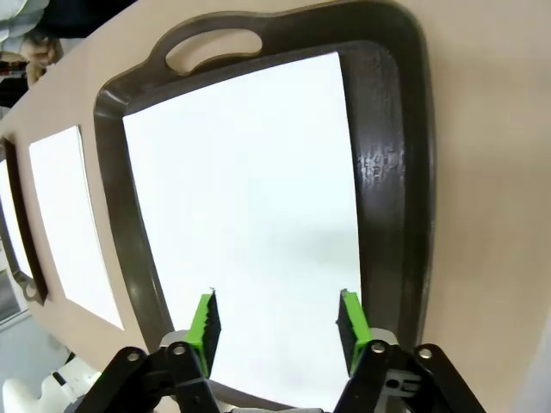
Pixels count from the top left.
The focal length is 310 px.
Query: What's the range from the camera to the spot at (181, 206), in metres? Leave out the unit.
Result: 0.260
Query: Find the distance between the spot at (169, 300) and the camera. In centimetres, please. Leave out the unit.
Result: 31.0
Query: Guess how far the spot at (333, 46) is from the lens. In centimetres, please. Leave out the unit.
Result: 16.6
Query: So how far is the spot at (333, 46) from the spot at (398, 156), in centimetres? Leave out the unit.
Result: 7.7
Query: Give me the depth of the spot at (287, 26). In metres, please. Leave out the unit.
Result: 0.161
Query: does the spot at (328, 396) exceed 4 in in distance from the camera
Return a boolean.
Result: True
